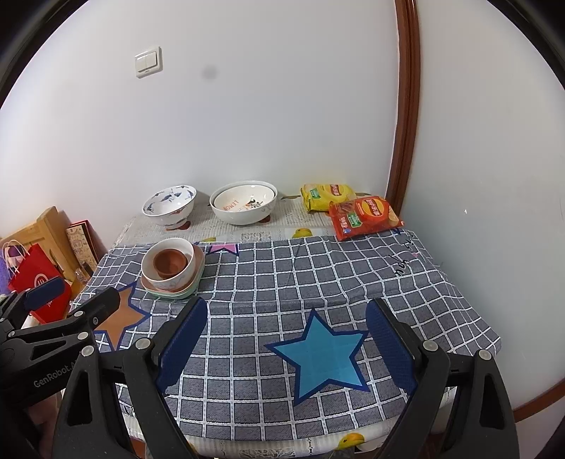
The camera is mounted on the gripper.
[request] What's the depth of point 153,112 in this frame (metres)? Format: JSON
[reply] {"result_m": 0.495}
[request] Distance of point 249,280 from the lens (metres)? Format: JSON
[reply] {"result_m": 0.443}
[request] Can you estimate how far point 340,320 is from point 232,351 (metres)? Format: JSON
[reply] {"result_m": 0.195}
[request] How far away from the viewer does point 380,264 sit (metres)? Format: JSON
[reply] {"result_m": 0.457}
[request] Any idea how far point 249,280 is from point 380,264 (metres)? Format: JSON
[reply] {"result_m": 0.289}
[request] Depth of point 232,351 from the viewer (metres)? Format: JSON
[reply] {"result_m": 0.318}
